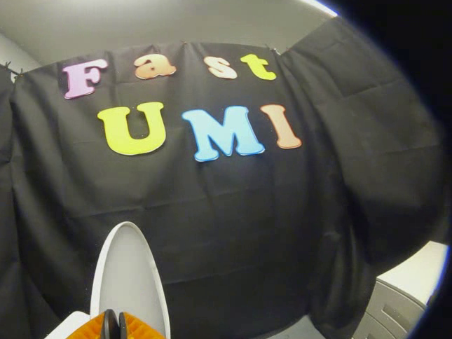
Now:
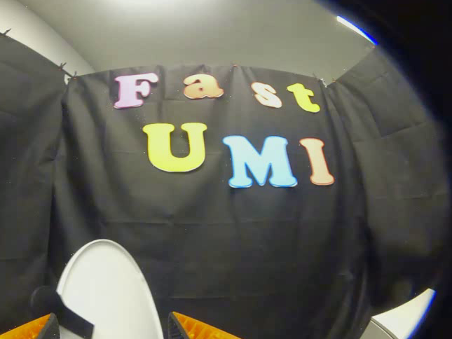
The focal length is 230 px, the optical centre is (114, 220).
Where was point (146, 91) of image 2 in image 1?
[96, 78]
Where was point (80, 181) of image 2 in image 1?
[39, 179]
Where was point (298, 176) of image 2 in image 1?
[265, 142]
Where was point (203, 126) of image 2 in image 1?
[159, 104]
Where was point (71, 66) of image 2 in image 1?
[16, 64]
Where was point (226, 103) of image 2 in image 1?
[180, 79]
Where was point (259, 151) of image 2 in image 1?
[221, 122]
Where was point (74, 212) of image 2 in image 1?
[40, 213]
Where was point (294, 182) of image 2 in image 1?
[261, 148]
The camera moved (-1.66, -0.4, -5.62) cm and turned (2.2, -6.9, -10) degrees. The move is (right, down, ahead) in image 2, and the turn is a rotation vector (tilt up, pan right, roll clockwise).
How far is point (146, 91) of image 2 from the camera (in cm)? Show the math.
Same point in image 1: (96, 78)
Lens distortion: too large to triangulate
Estimated depth ≈ 117.0 cm
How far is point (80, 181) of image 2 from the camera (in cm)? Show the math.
Same point in image 1: (39, 179)
Lens distortion: too large to triangulate
Estimated depth ≈ 119.9 cm
